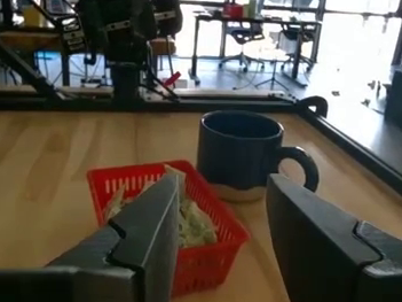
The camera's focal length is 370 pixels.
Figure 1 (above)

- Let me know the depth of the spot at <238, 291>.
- approx. 0.328 metres
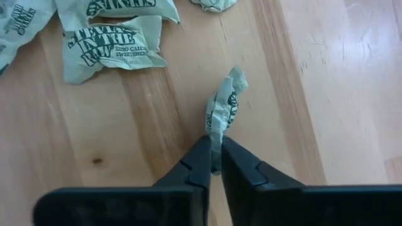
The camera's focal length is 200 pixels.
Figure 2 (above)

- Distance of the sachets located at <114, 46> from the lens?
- approx. 0.092 metres
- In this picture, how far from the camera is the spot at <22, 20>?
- approx. 0.088 metres
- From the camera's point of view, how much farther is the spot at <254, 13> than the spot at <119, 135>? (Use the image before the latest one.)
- approx. 3.472 metres
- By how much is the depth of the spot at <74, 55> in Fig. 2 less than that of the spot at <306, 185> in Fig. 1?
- 0.329 metres
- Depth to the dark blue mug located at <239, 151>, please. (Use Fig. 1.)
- approx. 0.428 metres
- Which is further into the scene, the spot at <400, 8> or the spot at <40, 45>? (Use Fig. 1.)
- the spot at <400, 8>
